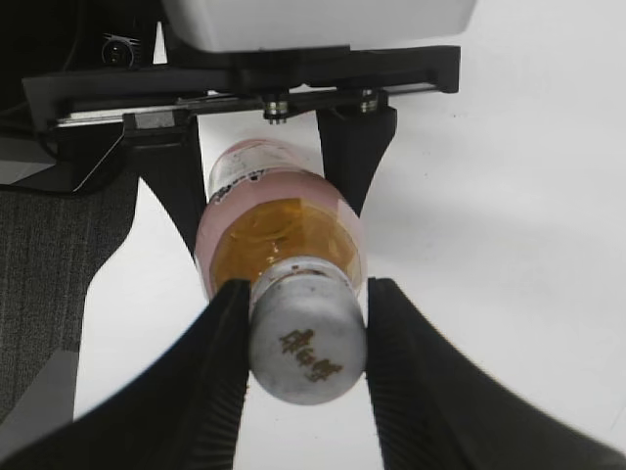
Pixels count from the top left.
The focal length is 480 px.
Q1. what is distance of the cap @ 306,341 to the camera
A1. ~11.2cm

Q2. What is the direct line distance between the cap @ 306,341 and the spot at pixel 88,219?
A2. ~92.1cm

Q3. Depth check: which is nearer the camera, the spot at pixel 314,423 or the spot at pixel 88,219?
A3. The spot at pixel 314,423

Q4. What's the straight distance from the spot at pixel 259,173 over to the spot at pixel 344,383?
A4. ~8.2cm

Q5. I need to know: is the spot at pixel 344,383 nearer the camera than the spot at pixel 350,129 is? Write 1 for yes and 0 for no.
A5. 1

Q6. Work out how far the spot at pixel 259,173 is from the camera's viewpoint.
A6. ~17.0cm

